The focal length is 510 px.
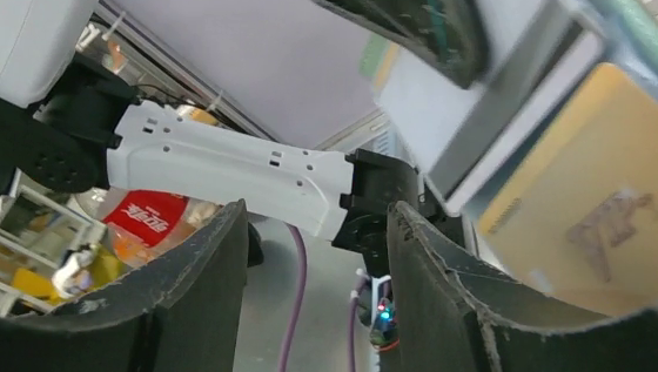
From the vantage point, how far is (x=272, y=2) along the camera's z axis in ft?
2.119

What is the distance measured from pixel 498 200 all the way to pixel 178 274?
4.07 inches

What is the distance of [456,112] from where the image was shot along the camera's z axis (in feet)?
0.524

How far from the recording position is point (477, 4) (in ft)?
0.445

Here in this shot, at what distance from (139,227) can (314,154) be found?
31.7 centimetres

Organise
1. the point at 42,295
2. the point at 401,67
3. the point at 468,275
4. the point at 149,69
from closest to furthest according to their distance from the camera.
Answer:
the point at 468,275, the point at 401,67, the point at 149,69, the point at 42,295

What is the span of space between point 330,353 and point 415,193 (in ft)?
0.703

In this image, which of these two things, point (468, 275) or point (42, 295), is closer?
point (468, 275)

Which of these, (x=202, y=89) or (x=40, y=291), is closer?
(x=202, y=89)

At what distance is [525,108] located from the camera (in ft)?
0.437

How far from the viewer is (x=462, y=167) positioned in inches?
6.51

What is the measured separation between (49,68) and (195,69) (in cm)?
41.1

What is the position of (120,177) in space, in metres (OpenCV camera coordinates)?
(-0.167, -0.007, 0.403)

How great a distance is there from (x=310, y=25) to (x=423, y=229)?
59.5cm

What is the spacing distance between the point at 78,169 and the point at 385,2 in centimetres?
30.9

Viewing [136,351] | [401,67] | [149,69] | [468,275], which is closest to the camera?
[136,351]

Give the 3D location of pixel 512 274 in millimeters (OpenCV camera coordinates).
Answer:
(59, 28, 165)

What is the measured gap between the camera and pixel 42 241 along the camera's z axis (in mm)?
4182

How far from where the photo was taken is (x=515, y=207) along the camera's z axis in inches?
5.98

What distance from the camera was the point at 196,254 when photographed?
101 mm

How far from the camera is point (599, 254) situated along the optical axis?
5.15 inches

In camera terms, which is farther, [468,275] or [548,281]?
[548,281]

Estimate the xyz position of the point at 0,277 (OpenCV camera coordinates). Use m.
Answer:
(-2.422, 0.673, 3.733)
